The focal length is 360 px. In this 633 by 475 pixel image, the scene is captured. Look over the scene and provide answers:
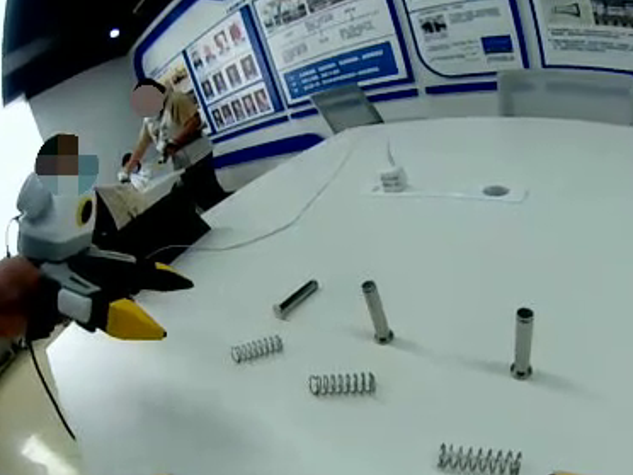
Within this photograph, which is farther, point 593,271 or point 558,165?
point 558,165

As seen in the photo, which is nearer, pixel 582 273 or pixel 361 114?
pixel 582 273

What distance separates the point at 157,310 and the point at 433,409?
1.442ft

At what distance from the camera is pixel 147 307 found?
53.2 centimetres

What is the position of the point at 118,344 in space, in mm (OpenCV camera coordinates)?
(-304, 142, 463)

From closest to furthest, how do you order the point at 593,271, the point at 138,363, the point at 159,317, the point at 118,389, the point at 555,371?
the point at 555,371, the point at 593,271, the point at 118,389, the point at 138,363, the point at 159,317

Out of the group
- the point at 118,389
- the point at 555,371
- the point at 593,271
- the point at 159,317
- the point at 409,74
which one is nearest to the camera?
the point at 555,371

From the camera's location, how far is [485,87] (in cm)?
187.4

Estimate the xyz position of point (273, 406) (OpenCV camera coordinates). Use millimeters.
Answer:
(-38, 135, 267)

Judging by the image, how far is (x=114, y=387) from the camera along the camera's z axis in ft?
1.216

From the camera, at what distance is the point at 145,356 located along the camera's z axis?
15.94 inches

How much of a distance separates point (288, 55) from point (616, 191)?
2.729 meters

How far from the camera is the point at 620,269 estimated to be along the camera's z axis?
0.259m

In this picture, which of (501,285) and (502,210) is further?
(502,210)

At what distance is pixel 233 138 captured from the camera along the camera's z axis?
3568 mm

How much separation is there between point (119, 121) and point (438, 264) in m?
4.817

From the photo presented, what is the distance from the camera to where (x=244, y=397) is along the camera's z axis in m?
0.286

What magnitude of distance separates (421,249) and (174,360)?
31.6cm

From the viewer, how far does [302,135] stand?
3021 millimetres

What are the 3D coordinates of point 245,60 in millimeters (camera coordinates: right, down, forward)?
(-667, -1619, 2925)

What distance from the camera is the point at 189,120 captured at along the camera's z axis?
223.7 cm

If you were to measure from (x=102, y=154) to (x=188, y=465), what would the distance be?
4669mm

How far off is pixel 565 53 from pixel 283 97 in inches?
85.32
